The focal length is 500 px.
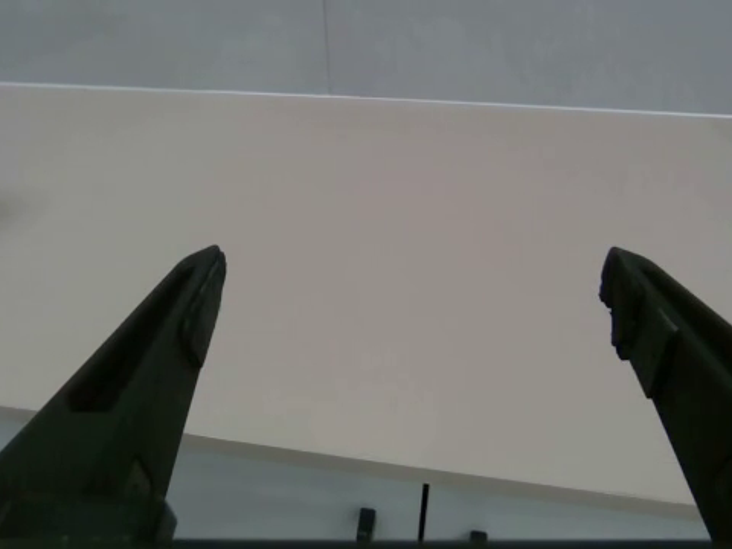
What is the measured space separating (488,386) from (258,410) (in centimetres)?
14.2

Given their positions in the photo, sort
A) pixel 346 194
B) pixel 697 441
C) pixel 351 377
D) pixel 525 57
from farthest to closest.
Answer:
pixel 525 57
pixel 346 194
pixel 351 377
pixel 697 441

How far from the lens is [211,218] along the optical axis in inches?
17.20

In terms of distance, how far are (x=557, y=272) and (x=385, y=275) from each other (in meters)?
0.130

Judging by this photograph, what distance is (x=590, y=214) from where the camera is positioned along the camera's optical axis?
0.419 m

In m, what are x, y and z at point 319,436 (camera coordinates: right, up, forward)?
(-0.027, -0.095, 0.294)

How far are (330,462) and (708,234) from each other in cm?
35.1

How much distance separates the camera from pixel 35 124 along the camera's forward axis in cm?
59.5

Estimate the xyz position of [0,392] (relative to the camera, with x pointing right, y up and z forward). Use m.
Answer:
(-0.233, -0.075, 0.323)

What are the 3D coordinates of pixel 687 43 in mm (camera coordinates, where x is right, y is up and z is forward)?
(394, 284, 595)

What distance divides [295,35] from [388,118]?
0.749ft

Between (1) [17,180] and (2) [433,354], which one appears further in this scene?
(1) [17,180]

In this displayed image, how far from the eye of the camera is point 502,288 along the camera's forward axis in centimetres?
36.2

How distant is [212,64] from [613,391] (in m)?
0.681

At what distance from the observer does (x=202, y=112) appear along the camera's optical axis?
23.28 inches

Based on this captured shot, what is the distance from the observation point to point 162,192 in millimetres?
469

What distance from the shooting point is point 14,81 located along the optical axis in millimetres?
809

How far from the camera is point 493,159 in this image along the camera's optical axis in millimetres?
489

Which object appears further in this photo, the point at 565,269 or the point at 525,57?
the point at 525,57

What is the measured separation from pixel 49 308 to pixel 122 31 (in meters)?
0.534

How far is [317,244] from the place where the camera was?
40.5 cm

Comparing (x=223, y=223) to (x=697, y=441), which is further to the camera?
(x=223, y=223)

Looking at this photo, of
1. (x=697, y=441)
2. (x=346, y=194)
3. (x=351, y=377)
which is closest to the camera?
(x=697, y=441)
